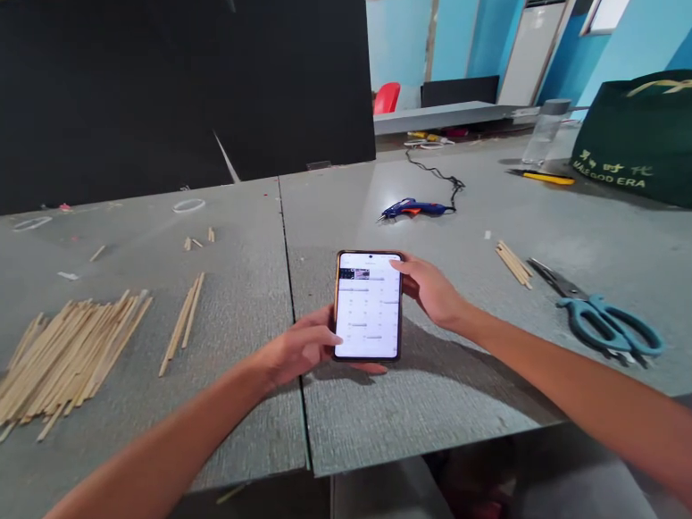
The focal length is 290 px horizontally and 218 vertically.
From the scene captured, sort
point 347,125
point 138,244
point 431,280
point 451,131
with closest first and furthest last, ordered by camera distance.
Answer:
1. point 431,280
2. point 138,244
3. point 347,125
4. point 451,131

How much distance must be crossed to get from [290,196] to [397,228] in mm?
343

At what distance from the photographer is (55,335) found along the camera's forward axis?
0.448 meters

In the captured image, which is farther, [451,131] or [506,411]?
[451,131]

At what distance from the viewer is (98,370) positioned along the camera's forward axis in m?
0.397

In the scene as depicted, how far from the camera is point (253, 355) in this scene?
0.310m

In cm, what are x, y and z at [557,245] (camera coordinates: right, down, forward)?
(37.8, -3.4, 52.6)

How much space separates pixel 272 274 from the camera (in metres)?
0.523

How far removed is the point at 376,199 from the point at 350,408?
57.4cm

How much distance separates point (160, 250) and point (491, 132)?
1.258 metres

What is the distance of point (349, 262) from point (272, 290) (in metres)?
0.209

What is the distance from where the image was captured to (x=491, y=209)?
0.646m

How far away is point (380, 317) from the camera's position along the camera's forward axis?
34.1cm

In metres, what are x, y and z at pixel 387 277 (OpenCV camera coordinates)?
(0.048, 0.028, 0.341)

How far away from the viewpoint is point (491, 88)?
3.977 m

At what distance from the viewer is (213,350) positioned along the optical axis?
0.409 meters

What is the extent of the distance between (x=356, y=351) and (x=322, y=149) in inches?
31.88

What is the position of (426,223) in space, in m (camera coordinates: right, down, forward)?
(0.170, -0.103, 0.617)

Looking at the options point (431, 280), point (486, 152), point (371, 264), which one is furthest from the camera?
point (486, 152)

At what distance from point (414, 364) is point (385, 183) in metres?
0.625

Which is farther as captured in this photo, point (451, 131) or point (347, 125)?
point (451, 131)

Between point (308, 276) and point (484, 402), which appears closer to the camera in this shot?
point (484, 402)

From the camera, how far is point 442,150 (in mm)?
961
